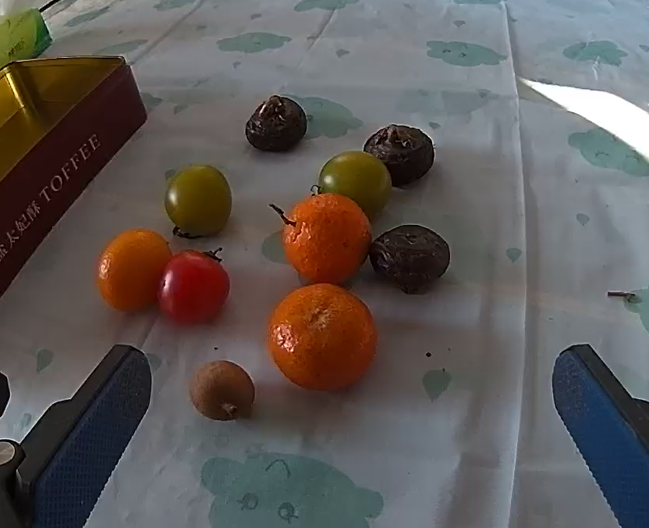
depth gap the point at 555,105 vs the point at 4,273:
5.1 centimeters
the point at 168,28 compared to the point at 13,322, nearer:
the point at 13,322
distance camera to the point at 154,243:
21.7 centimeters
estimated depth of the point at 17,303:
23.9 centimeters
